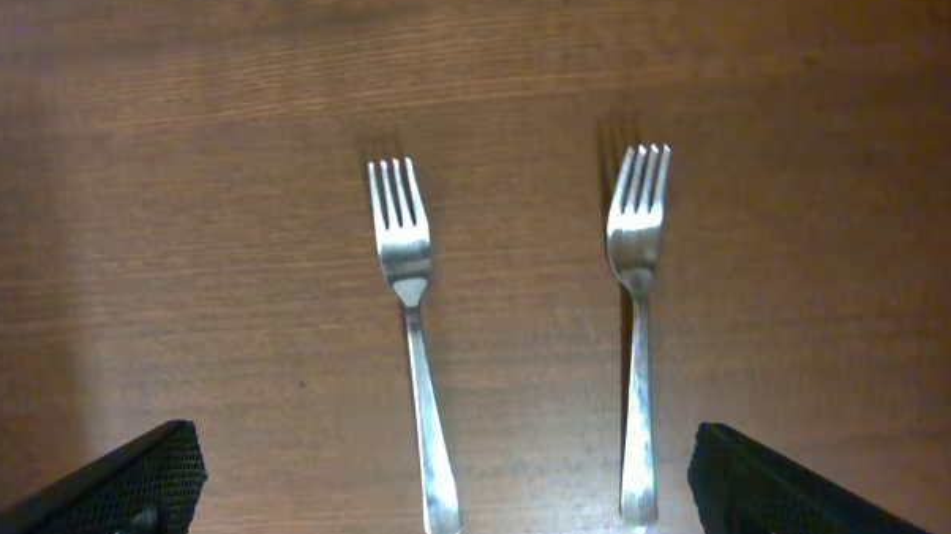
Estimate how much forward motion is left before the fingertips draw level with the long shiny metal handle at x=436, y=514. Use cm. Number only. 11.0
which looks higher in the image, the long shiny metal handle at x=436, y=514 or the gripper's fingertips the gripper's fingertips
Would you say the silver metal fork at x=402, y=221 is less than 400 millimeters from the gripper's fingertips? yes
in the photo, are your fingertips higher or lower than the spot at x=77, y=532 higher
